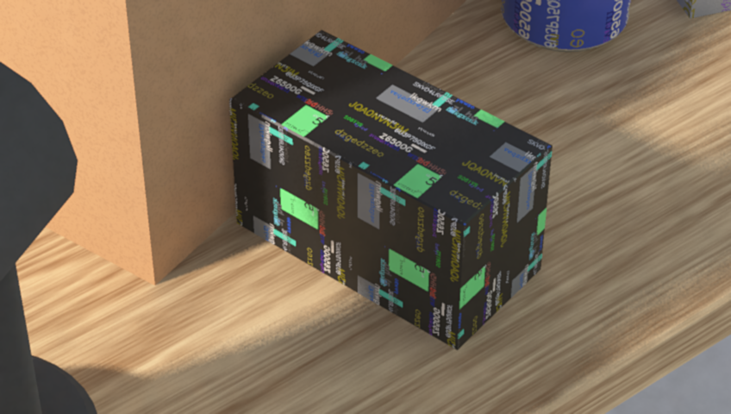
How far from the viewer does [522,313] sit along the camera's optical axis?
83.6cm

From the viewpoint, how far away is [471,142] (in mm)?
803

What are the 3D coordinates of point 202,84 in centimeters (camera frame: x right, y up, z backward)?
(-7.0, 5.3, -81.2)

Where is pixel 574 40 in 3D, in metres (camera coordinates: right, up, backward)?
(0.106, 0.084, -0.960)

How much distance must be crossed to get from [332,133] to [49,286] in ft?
0.488

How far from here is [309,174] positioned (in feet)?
2.680

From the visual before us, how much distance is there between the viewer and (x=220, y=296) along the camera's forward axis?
84.3 centimetres

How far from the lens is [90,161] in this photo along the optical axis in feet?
2.691

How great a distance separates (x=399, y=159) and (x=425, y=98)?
0.041 m

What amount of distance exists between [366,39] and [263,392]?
206mm

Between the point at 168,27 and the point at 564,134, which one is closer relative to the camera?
the point at 168,27

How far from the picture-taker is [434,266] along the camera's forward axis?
0.796 metres

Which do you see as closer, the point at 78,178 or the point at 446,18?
the point at 78,178

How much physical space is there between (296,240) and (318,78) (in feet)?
0.244

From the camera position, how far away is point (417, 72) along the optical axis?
958mm

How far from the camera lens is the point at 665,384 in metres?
2.032

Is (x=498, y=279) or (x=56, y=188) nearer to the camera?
(x=56, y=188)
